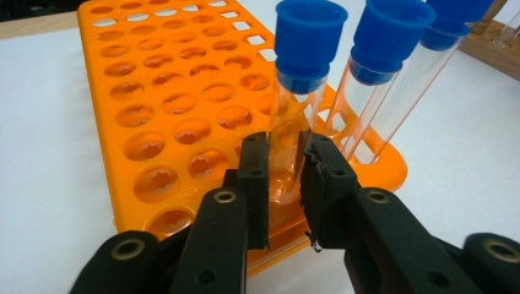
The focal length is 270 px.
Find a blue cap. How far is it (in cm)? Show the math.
Pixel: (309, 61)
Edges: (275, 45), (336, 48)
Size in the image = sqrt((336 - 275)^2 + (48 - 45)^2) = 61 px
Real size: about 1.2 cm
Depth = focal length * real size / size in the image = 270 * 1.2 / 61 = 5.3 cm
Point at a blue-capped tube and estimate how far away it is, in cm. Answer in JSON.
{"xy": [297, 99], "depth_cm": 6.1}
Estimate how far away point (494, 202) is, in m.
0.165
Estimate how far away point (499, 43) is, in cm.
26.7
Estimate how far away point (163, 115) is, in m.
0.137
